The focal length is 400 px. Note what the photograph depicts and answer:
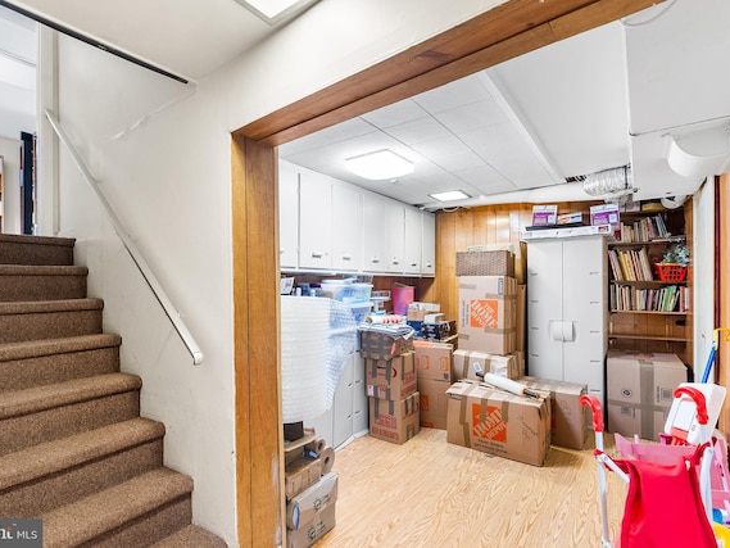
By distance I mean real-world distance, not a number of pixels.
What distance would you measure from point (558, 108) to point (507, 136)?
0.41 m

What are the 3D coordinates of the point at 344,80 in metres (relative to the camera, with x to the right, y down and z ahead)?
(-0.06, -0.54, 1.11)

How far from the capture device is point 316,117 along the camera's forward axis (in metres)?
1.34

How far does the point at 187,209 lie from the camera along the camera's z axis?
1.65m

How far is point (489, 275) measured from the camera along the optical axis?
395 cm

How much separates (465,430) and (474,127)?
2.31 metres

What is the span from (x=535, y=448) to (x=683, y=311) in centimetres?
212

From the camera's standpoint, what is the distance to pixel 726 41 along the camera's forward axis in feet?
3.85

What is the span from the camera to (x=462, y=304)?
4.09m

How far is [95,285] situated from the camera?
2.18 metres

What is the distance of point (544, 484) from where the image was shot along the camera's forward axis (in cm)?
266

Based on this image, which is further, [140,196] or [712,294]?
[712,294]

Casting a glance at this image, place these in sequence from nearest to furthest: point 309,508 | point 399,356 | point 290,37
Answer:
point 290,37 < point 309,508 < point 399,356

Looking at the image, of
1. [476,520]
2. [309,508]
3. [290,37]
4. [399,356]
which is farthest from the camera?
[399,356]

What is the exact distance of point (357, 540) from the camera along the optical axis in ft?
6.80

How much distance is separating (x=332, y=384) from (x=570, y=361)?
9.26ft

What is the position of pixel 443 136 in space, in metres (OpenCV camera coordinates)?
(0.53, -0.93, 2.66)

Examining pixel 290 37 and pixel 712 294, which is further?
pixel 712 294

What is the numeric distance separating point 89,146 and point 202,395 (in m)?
1.62

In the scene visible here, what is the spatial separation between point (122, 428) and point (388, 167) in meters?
2.39

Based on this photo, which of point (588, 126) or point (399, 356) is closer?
point (588, 126)

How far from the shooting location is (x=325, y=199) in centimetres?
340

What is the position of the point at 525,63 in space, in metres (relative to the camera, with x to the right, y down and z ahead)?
(0.74, -0.97, 1.83)
